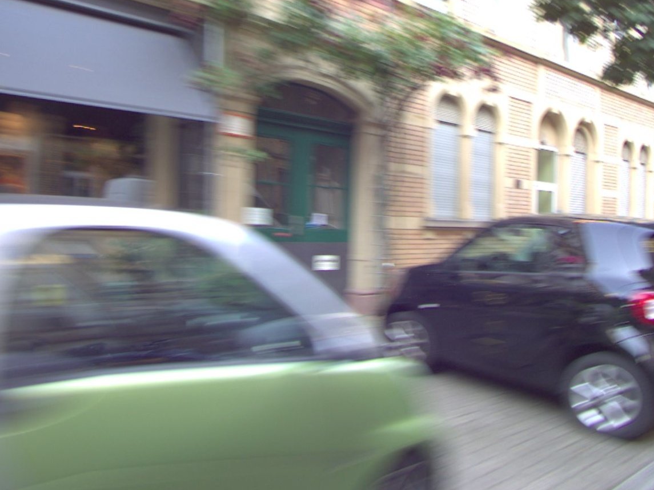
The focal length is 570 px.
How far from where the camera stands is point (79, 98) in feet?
15.7

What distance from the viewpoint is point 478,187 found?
34.7 feet

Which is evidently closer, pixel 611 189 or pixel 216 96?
pixel 216 96

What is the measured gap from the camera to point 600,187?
1345 cm

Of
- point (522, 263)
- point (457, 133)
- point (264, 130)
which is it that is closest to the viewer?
point (522, 263)

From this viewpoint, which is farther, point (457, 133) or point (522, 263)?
point (457, 133)

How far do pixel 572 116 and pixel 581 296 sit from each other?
9429 mm

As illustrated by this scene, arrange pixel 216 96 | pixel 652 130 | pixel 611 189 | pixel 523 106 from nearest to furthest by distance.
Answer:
pixel 216 96 < pixel 523 106 < pixel 611 189 < pixel 652 130

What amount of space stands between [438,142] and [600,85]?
5918 millimetres

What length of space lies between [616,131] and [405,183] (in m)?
7.80

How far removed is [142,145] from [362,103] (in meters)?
3.27

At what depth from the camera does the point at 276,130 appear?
295 inches

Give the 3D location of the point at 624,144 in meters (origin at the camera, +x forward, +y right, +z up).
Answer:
(14.20, 7.44, 2.42)

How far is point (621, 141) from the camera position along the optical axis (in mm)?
14076

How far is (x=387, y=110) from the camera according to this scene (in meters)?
8.40

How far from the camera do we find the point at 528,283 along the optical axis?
14.7 ft

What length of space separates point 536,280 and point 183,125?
13.3 ft

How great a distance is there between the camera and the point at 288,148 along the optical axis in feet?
25.0

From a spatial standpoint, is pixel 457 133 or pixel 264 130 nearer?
pixel 264 130

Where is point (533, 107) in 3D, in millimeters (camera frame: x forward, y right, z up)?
(11393, 4157, 2670)

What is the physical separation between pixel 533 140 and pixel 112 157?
842 centimetres

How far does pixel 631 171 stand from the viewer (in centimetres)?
1492

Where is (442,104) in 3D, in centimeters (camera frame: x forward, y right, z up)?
(974, 199, 235)
